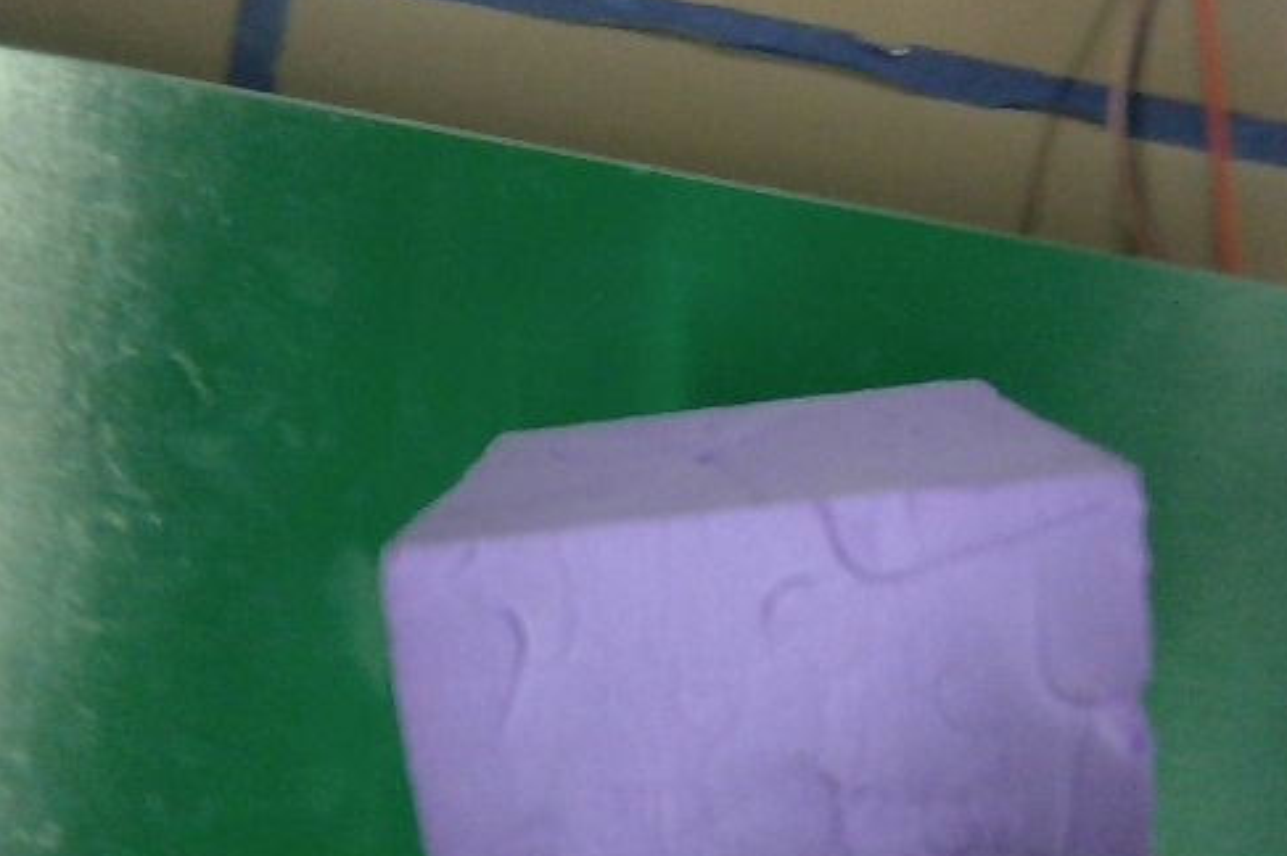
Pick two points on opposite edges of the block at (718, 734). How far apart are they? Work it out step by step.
True span ~ 6.2 cm
Edge pixels: (403, 734), (1148, 734)
Apparent span = 1148 - 403 = 745 px
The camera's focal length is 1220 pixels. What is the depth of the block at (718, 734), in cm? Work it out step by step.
Distance = focal length * true span / apparent span = 1220 * 6.2 / 745 = 10.2 cm
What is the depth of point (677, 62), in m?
0.255
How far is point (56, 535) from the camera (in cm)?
18.8
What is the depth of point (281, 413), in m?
0.190
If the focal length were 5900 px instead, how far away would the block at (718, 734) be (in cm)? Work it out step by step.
Distance = focal length * true span / apparent span = 5900 * 6.2 / 745 = 49.1 cm
